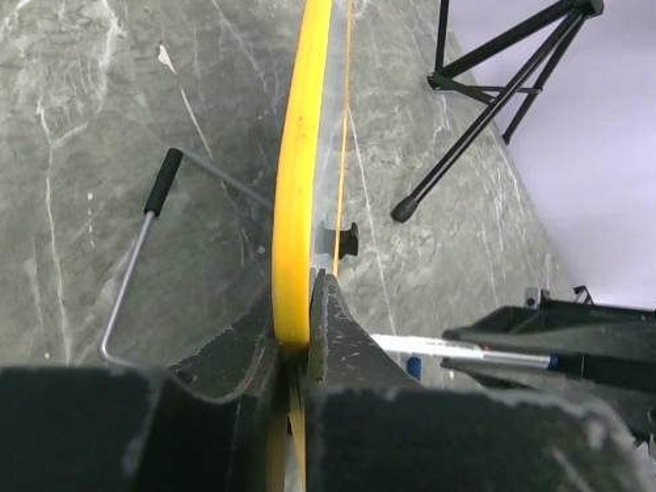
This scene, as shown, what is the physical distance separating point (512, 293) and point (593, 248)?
0.271 metres

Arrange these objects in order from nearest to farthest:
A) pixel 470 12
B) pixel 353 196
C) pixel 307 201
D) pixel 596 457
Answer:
pixel 596 457 < pixel 307 201 < pixel 353 196 < pixel 470 12

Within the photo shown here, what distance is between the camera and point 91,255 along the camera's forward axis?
11.54 inches

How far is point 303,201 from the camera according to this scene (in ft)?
0.297

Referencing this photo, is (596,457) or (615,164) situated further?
(615,164)

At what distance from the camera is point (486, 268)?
641mm

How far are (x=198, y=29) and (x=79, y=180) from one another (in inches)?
7.22

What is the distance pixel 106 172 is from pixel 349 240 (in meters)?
0.199

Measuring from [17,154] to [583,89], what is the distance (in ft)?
2.547

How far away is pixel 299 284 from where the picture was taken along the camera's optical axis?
0.093 m

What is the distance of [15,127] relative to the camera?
0.931 feet

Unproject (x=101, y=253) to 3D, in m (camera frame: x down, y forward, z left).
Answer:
(0.004, 0.298, 0.132)

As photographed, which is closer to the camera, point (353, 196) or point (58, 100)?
point (58, 100)

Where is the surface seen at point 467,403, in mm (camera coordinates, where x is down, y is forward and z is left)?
(10, 34, -9)

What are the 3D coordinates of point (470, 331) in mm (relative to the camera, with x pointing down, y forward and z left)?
(48, 290, -80)

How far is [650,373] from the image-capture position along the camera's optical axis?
0.901 feet

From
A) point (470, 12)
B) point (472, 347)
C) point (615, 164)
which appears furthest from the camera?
point (470, 12)

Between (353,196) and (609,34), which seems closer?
(353,196)

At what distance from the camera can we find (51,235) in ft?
0.922

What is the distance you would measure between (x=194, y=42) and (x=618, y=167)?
26.57 inches

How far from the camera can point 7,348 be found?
250mm

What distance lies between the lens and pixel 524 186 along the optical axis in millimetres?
832

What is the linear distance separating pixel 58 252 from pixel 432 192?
42.8 centimetres
